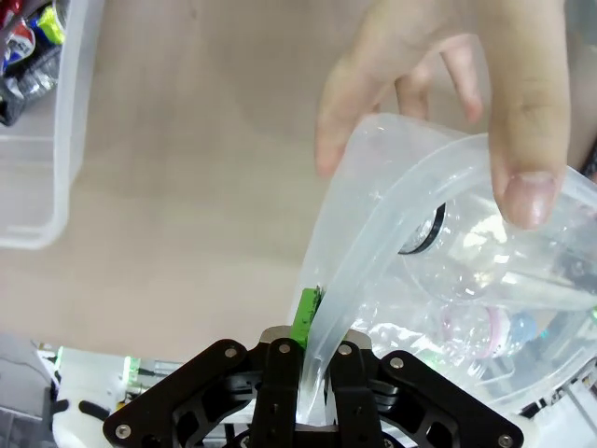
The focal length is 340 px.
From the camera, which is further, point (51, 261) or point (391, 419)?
point (51, 261)

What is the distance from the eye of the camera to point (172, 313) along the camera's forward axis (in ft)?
1.264

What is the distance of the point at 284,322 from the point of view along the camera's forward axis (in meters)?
0.432

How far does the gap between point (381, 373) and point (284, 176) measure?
24.4cm

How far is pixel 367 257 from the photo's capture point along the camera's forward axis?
103 millimetres

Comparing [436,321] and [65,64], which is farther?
[436,321]

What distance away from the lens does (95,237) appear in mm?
311

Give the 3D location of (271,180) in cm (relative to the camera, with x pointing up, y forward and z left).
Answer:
(4.6, 32.2, 2.6)

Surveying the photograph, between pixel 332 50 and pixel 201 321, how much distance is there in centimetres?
33.9

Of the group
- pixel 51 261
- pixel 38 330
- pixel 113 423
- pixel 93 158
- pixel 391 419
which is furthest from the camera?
pixel 38 330

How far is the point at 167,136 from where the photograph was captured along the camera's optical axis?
27.7 centimetres

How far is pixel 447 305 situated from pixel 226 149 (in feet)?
0.758

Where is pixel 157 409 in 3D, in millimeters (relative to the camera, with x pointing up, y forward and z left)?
(-51, 81, 40)

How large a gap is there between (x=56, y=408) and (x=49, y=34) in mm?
527

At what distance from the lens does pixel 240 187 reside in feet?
1.044

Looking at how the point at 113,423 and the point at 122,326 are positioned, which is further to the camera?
the point at 122,326

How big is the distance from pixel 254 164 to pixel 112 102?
0.144 meters

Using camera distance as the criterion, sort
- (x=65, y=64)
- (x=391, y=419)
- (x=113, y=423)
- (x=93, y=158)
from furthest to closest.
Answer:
(x=93, y=158) → (x=65, y=64) → (x=391, y=419) → (x=113, y=423)

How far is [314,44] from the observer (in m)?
0.260

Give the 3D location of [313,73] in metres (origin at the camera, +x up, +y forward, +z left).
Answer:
(0.136, 0.274, -0.013)

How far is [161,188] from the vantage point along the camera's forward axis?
0.301 metres

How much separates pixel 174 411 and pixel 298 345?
0.047 metres

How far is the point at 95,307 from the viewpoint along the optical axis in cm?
35.8
